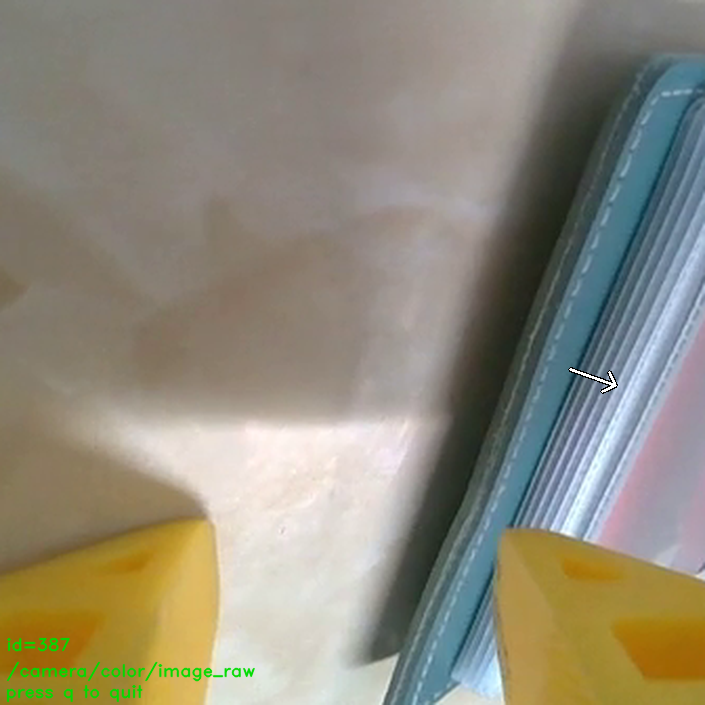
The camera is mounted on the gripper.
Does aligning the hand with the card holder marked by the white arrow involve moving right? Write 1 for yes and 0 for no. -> 1
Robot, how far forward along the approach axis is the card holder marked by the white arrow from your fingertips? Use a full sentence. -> Measured along the approach axis, the fingertips are short of the card holder marked by the white arrow by 1.4cm.
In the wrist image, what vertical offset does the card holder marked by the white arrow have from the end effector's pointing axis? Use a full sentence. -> Seen from the wrist camera, the card holder marked by the white arrow sits off the gripper axis vertically, at 1.5cm up.
